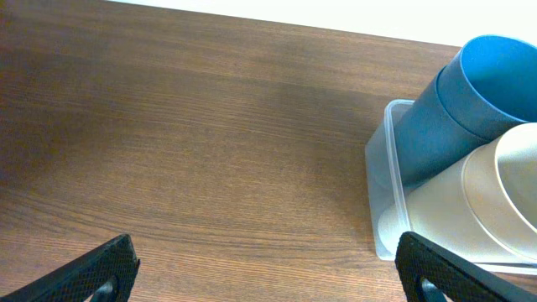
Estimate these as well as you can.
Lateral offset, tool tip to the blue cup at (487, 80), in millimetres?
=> right by 208
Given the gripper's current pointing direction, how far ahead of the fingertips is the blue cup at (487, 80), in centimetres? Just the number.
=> 19.0
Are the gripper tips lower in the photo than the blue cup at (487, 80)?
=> yes
